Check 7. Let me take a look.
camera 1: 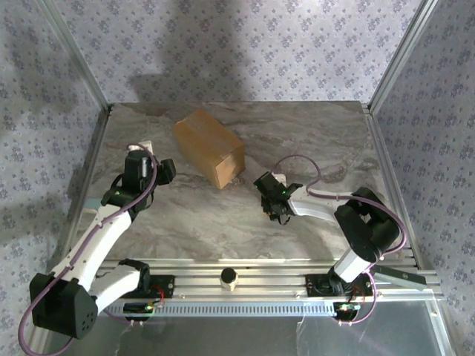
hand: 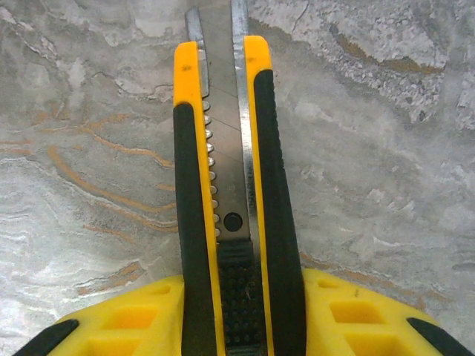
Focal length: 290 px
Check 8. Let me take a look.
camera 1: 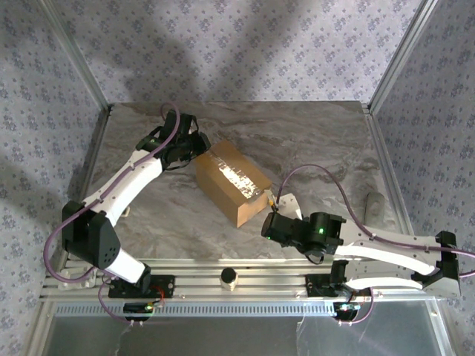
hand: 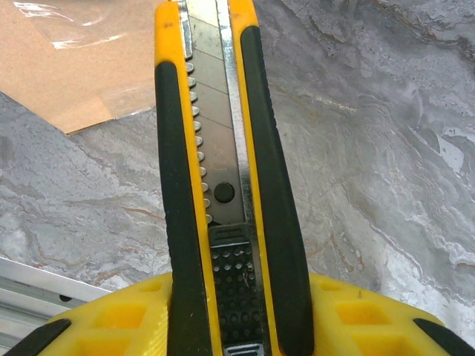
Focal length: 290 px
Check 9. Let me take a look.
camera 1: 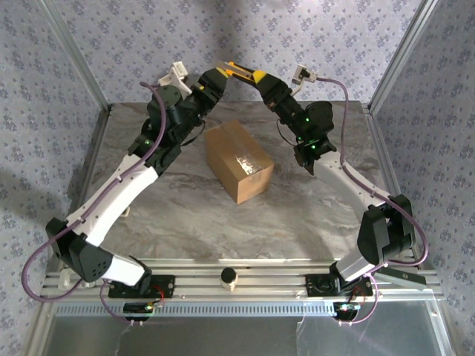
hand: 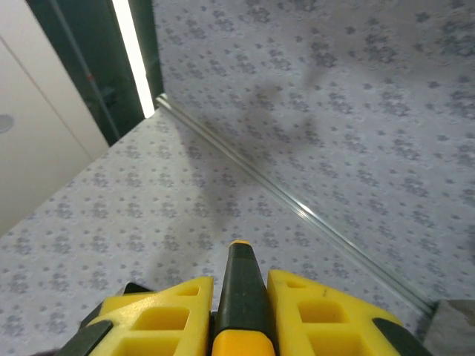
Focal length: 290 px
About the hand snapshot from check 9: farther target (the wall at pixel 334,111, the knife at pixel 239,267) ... The wall.
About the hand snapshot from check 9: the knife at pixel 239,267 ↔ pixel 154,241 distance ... 69.3 cm.
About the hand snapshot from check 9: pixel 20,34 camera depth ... 149.0 cm.
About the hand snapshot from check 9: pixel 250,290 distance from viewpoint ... 8.2 cm.
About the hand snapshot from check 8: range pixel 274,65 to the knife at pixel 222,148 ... 20.6 cm.
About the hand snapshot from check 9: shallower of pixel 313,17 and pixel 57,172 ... Pixel 313,17.
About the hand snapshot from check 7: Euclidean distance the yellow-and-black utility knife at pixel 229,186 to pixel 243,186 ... 0.4 cm.
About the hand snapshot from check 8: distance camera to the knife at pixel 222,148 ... 8.0 cm.
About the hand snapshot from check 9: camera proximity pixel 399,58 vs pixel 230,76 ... Pixel 399,58.
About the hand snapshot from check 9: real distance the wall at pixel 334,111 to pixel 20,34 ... 174.5 cm.
